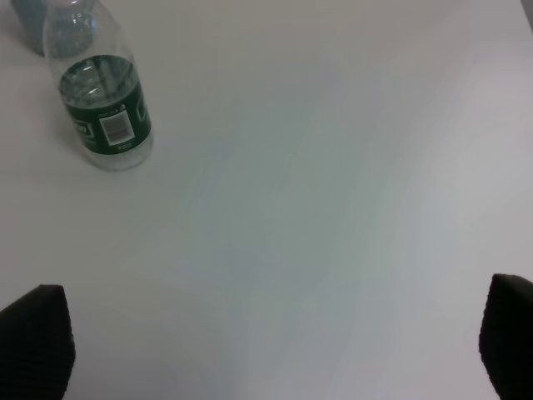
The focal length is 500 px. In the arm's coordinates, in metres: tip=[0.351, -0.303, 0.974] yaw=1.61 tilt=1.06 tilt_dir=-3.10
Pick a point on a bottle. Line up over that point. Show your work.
Bottle: pixel (104, 103)
Going straight down, the gripper lands: below the picture
Gap right in the picture ~ -0.114 m
Gap up in the picture ~ 0.218 m
Picture right, in the arm's axes = (cos(yaw), sin(yaw)) = (cos(1.61), sin(1.61)) = (-0.039, 0.999)
Picture up, in the arm's axes = (-sin(yaw), cos(yaw)) = (-0.999, -0.039)
Move = gap right * picture right + gap up * picture up = -0.114 * (-0.039, 0.999) + 0.218 * (-0.999, -0.039) = (-0.213, -0.122) m
Target = tip + move = (0.351, -0.303) + (-0.213, -0.122) = (0.138, -0.425) m
Length of the move = sqrt((-0.213)**2 + (-0.122)**2) = 0.245 m
Lined up before moving (within 0.02 m)? 0.245 >= 0.02, so no
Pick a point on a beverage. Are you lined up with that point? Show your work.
Beverage: pixel (109, 157)
Going straight down, the gripper lands: below the picture
Gap right in the picture ~ -0.125 m
Gap up in the picture ~ 0.219 m
Picture right, in the arm's axes = (cos(yaw), sin(yaw)) = (cos(1.61), sin(1.61)) = (-0.039, 0.999)
Picture up, in the arm's axes = (-sin(yaw), cos(yaw)) = (-0.999, -0.039)
Move = gap right * picture right + gap up * picture up = -0.125 * (-0.039, 0.999) + 0.219 * (-0.999, -0.039) = (-0.214, -0.133) m
Target = tip + move = (0.351, -0.303) + (-0.214, -0.133) = (0.137, -0.436) m
Length of the move = sqrt((-0.214)**2 + (-0.133)**2) = 0.252 m
Lined up (within 0.02 m)? 0.252 >= 0.02, so no
